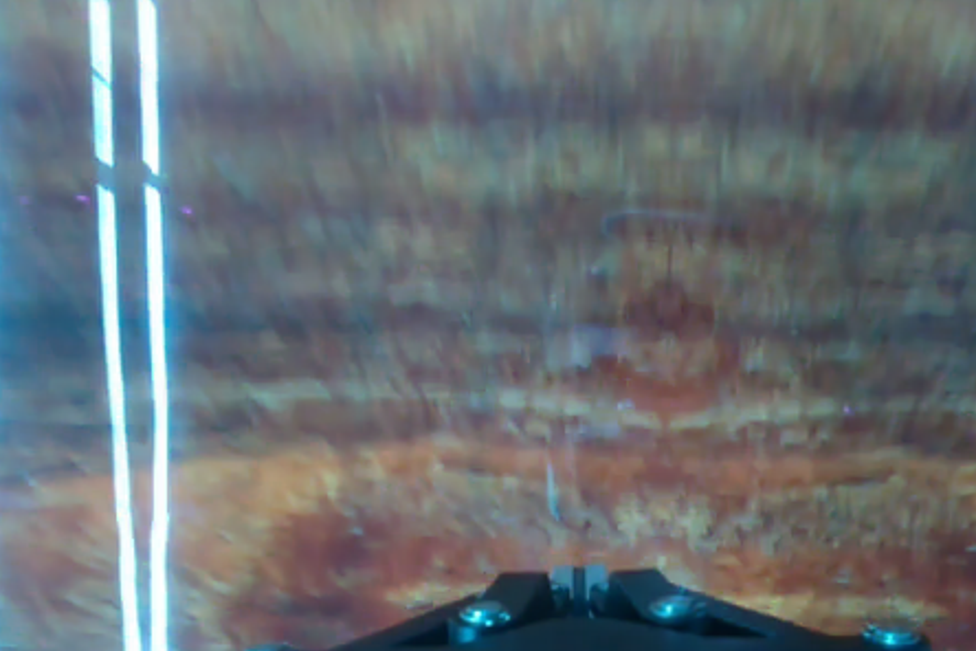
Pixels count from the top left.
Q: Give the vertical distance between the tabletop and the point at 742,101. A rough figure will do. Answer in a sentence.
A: Measured up from the tabletop, the point at 742,101 is at 0 cm.
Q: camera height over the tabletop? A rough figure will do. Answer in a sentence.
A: The lens's height over the tabletop is 33 cm.
